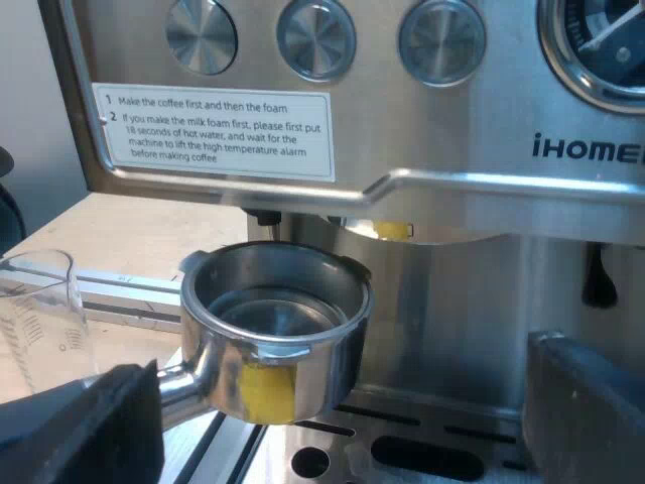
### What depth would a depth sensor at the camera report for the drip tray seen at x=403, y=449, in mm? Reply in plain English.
Its depth is about 317 millimetres.

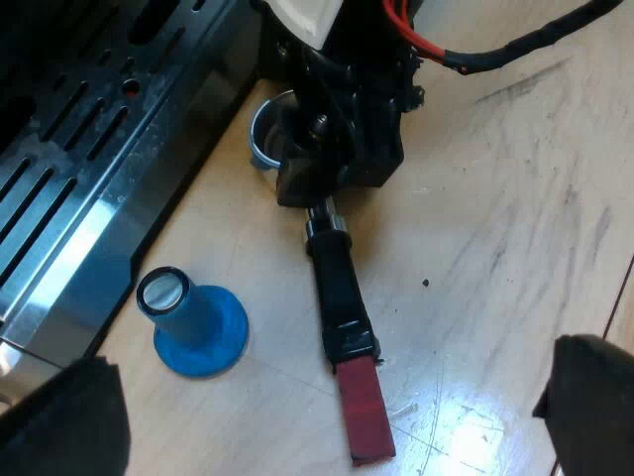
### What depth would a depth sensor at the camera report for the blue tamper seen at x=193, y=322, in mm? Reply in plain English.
Its depth is about 288 millimetres.

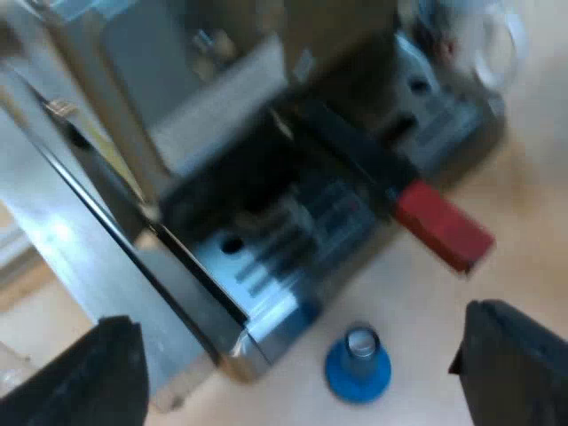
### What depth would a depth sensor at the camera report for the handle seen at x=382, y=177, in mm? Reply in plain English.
Its depth is about 269 millimetres.

